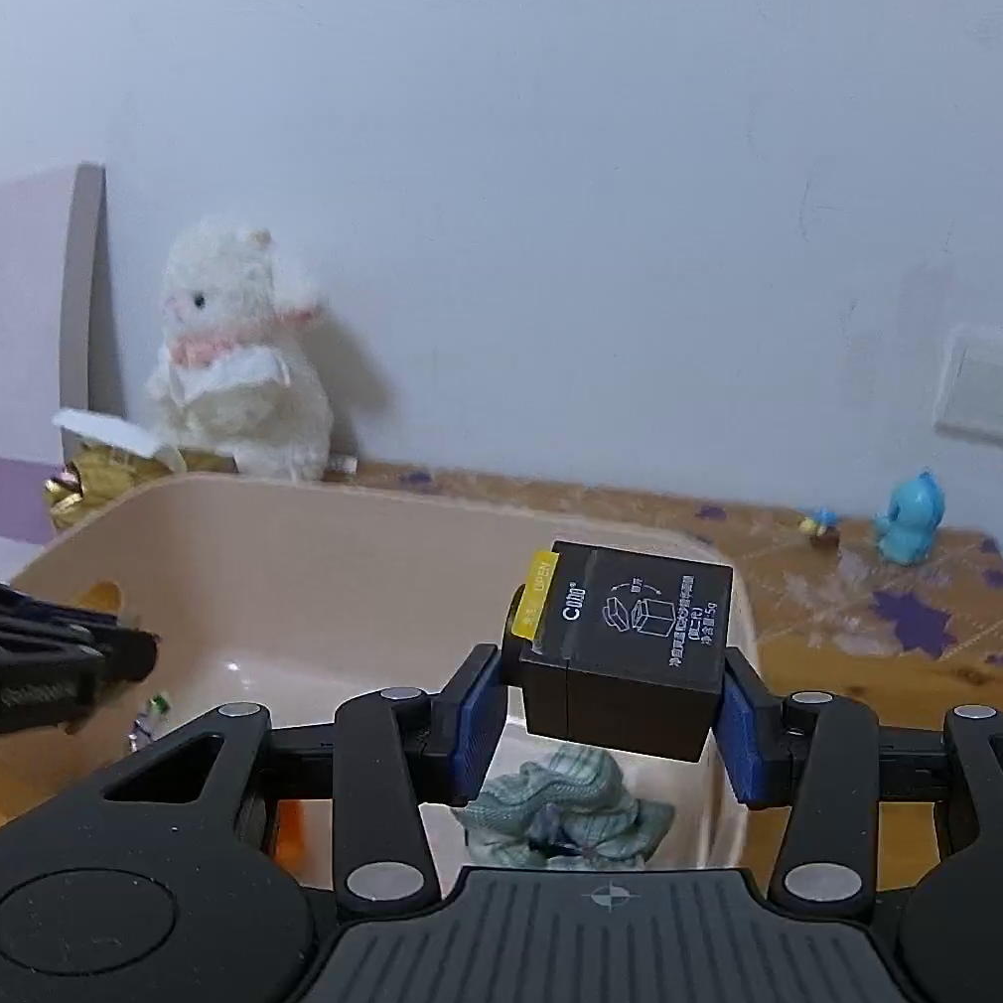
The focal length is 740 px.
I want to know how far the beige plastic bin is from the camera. The camera is 342 mm from the beige plastic bin.
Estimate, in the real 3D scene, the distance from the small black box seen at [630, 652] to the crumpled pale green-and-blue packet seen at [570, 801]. Best guess: 147 mm.
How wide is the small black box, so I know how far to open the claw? 39 mm wide.
